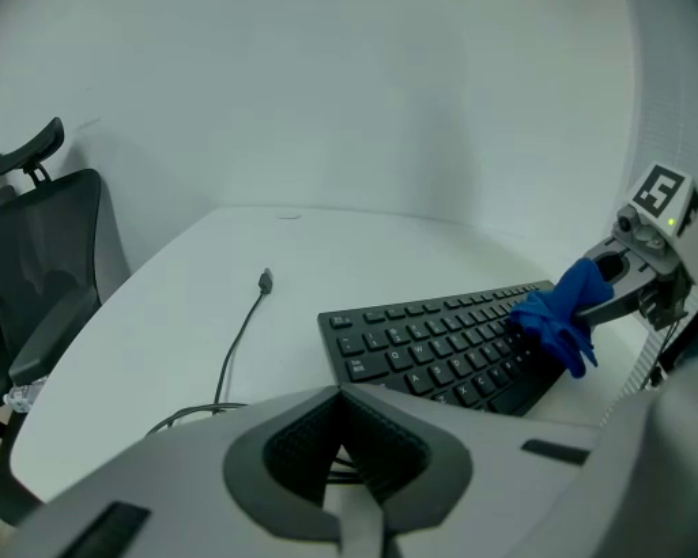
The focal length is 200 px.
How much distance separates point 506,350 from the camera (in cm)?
15.0

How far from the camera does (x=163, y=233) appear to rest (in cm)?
47.7

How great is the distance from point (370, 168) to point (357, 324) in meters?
0.485

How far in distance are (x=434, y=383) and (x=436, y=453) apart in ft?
0.309

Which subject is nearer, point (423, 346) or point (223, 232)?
point (423, 346)

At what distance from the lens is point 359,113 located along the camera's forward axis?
42.9 cm

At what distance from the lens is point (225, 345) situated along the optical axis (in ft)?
0.483

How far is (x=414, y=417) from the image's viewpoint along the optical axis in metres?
0.066

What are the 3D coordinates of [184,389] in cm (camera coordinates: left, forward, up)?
(11.4, 10.8, -7.7)

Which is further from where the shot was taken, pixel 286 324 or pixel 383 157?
pixel 383 157

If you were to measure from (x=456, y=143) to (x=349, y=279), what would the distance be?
21.63 inches

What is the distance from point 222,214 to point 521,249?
813 millimetres

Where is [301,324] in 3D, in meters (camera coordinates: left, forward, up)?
(0.043, 0.180, -0.041)

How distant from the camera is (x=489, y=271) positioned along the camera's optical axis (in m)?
0.332

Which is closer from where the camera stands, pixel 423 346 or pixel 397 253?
pixel 423 346

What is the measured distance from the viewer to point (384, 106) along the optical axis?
0.427 metres

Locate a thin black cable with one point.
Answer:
(234, 343)

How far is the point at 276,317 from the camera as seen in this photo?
0.183m
